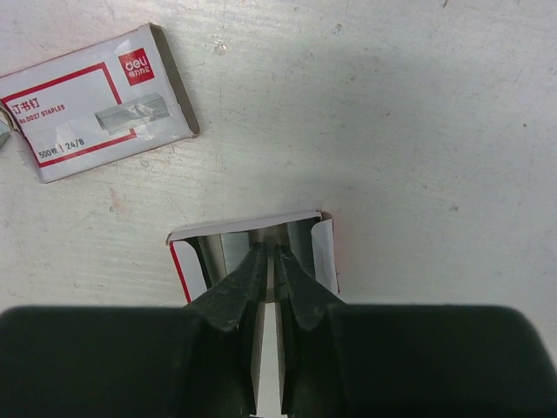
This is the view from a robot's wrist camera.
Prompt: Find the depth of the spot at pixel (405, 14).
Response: Estimated at 11.9 cm.

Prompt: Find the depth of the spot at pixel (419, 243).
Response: Estimated at 15.5 cm.

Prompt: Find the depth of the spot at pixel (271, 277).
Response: Estimated at 16.0 cm.

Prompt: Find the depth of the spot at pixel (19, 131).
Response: Estimated at 12.4 cm.

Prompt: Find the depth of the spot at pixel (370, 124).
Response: Estimated at 13.4 cm.

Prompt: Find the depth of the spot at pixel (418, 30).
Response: Estimated at 12.1 cm.

